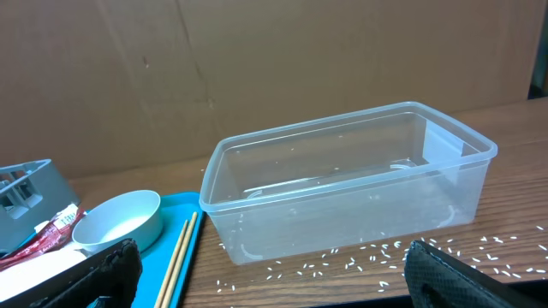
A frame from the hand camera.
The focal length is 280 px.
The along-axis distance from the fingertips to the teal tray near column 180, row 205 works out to 32.4cm.
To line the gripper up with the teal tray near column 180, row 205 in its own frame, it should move 15.9cm to the left and 21.0cm down.
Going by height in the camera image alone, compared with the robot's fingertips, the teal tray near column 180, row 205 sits higher.
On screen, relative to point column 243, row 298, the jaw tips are higher.
